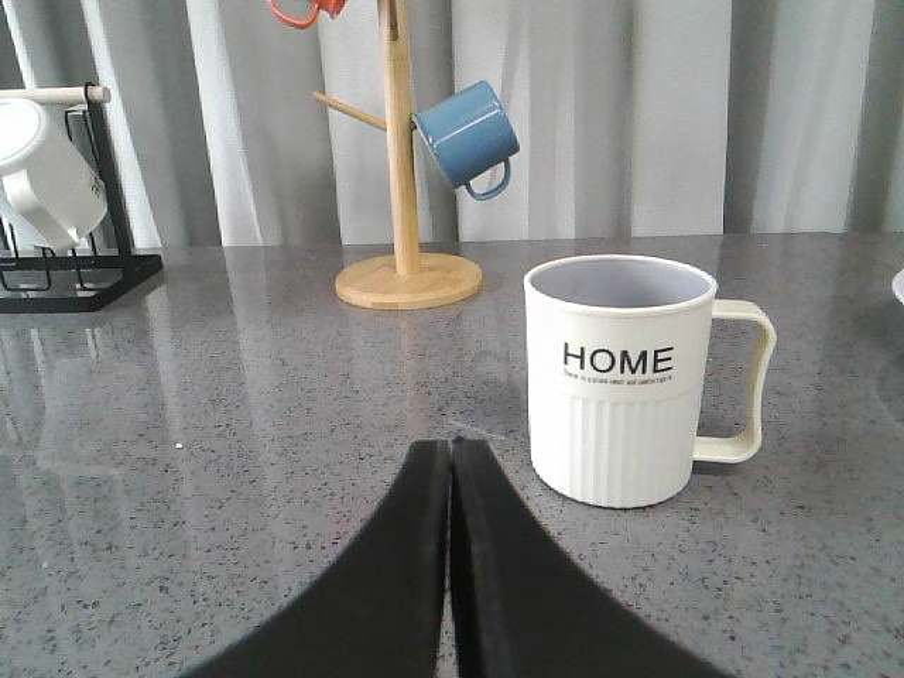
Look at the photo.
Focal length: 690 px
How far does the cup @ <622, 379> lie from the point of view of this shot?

about 11.3 in

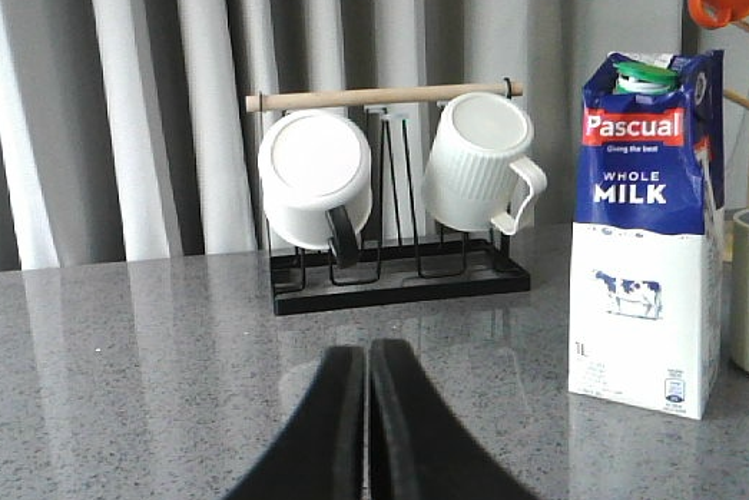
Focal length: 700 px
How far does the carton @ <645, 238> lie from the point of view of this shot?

about 15.7 in

